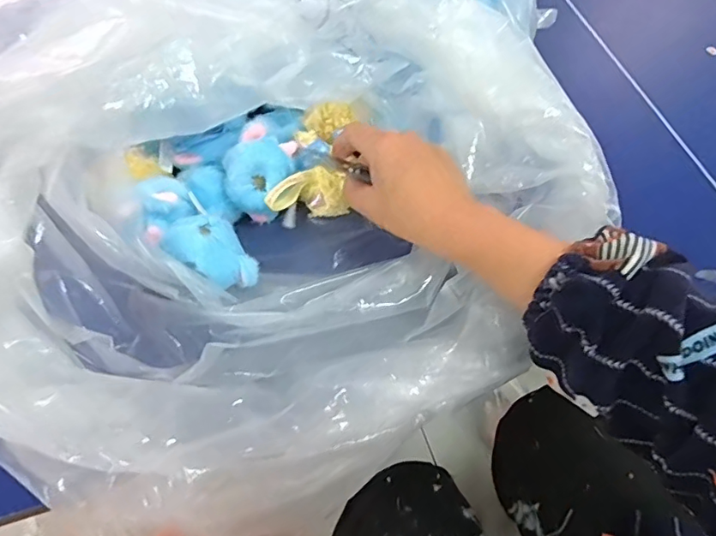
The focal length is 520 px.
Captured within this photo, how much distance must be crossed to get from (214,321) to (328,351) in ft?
0.26

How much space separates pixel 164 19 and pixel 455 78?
0.18m

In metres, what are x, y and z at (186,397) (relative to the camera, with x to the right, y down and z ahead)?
(-0.101, 0.078, 0.325)

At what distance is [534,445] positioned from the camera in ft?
1.54

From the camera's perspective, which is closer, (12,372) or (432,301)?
(12,372)

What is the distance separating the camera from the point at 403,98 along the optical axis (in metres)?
0.41

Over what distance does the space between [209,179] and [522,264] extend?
0.25 meters

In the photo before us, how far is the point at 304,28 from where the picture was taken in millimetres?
336

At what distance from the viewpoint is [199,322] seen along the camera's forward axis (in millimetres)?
362

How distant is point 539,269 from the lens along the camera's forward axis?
31.1 centimetres

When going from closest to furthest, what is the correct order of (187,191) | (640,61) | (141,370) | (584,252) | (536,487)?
(584,252)
(141,370)
(187,191)
(536,487)
(640,61)

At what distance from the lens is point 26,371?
0.31 m

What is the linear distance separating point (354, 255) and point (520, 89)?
17.8cm

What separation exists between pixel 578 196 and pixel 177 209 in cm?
28.7

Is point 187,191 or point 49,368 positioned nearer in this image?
point 49,368

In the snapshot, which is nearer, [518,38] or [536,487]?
[518,38]

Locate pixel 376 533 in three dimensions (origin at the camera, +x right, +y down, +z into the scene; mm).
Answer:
(16, 218, 427)

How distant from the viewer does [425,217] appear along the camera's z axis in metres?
0.34

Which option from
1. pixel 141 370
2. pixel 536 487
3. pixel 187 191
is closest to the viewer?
pixel 141 370

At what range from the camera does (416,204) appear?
1.121 feet

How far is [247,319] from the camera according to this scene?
354 millimetres

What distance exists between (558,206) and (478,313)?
0.352ft

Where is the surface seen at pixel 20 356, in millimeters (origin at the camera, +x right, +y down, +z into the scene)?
(-187, 50, 314)
